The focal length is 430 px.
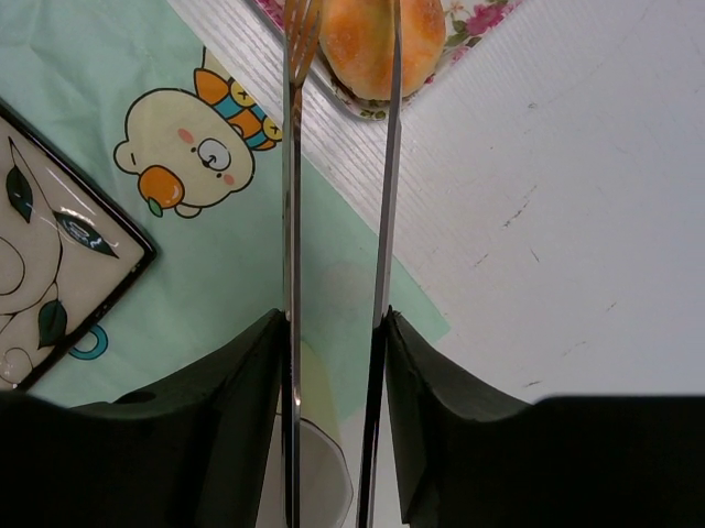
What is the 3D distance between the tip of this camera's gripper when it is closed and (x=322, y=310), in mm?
131

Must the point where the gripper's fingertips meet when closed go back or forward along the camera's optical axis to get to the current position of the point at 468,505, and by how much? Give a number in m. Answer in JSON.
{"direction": "back", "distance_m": 0.093}

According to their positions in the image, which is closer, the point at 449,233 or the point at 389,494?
the point at 449,233

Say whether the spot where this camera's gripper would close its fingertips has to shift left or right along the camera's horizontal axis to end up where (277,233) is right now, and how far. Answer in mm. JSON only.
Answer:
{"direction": "left", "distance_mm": 40}

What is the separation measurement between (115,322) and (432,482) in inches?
9.95

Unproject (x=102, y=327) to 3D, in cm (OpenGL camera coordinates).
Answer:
(-15.3, -3.5, -26.2)

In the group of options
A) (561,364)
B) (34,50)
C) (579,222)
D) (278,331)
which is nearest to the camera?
(278,331)

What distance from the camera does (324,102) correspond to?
247 millimetres

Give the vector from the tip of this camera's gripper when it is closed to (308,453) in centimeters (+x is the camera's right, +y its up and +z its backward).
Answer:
(-1.2, -5.9, -2.9)

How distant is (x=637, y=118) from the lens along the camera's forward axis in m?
0.28

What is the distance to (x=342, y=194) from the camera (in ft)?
0.86

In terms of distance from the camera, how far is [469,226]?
10.99 inches

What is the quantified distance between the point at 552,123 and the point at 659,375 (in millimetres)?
219

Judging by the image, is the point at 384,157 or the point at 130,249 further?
the point at 384,157

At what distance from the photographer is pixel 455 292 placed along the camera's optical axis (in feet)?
0.95

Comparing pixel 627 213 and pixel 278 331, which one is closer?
pixel 278 331

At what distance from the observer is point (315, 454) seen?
0.586ft

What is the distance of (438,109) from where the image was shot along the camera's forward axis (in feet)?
0.84

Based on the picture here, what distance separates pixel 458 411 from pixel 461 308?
23.9cm

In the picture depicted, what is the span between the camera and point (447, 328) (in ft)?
0.97

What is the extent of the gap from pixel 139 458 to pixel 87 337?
25.2 centimetres

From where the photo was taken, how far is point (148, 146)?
0.24 meters

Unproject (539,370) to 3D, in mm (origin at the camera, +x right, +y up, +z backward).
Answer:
(137, -74, -316)

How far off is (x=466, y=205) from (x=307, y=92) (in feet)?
0.39

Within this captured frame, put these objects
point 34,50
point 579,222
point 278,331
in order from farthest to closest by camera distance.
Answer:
point 579,222
point 34,50
point 278,331

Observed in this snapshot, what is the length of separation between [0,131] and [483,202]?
26.8cm

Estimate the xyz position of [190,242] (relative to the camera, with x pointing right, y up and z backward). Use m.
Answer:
(-0.097, 0.017, -0.256)
